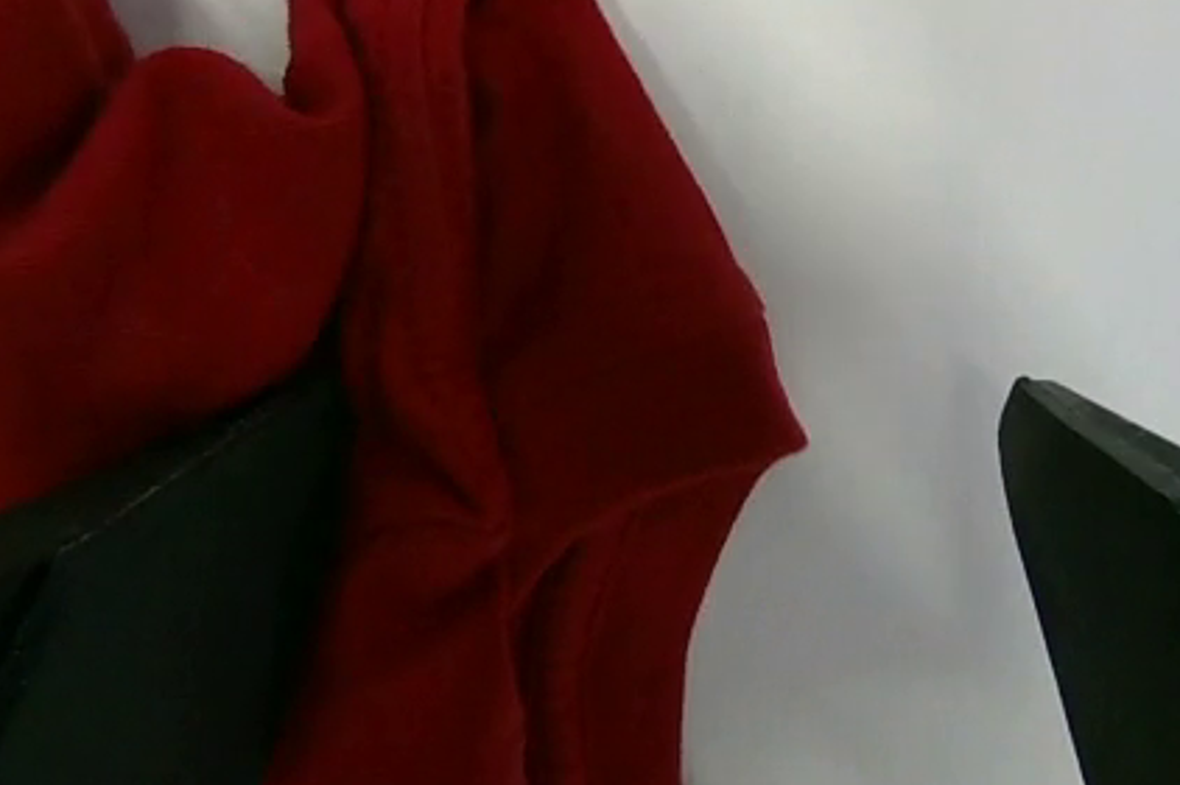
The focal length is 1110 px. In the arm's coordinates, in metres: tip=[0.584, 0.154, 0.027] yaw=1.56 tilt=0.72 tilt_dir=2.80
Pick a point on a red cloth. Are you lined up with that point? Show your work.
Red cloth: pixel (65, 244)
Spot straight below the gripper: (667, 400)
Gap right in the image ≈ -0.066 m
Gap up in the image ≈ 0.029 m
Image right, in the arm's axes = (cos(yaw), sin(yaw)) = (cos(1.56), sin(1.56)) = (0.011, 1.000)
Image up, in the arm's axes = (-sin(yaw), cos(yaw)) = (-1.000, 0.011)
Move = gap right * image right + gap up * image up = -0.066 * (0.011, 1.000) + 0.029 * (-1.000, 0.011) = (-0.030, -0.066) m
Target = tip + move = (0.584, 0.154) + (-0.030, -0.066) = (0.554, 0.088) m
Length of the move = sqrt((-0.030)^2 + (-0.066)^2) = 0.072 m
Lined up (within 0.02 m)? 0.072 >= 0.02, so no
